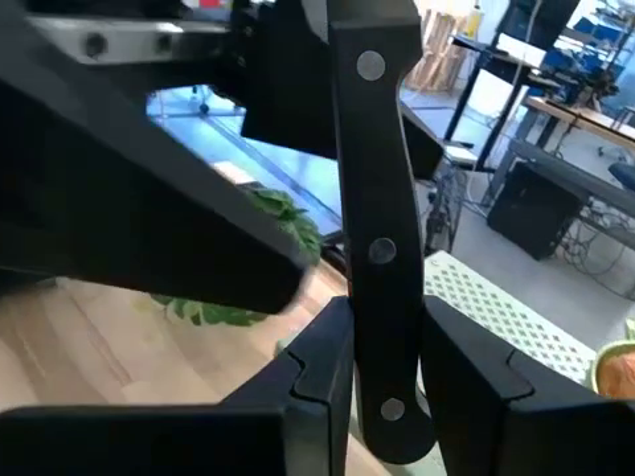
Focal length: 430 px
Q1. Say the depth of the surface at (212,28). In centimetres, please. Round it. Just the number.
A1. 14

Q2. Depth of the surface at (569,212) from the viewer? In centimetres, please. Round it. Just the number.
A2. 242

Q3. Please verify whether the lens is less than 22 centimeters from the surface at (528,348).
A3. no

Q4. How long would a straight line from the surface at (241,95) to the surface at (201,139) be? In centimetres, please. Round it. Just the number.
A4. 289

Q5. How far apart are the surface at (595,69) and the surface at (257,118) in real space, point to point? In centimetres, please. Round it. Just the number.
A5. 358

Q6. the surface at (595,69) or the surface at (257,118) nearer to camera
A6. surface at (257,118)

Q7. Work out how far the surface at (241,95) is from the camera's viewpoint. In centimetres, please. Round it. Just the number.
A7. 16

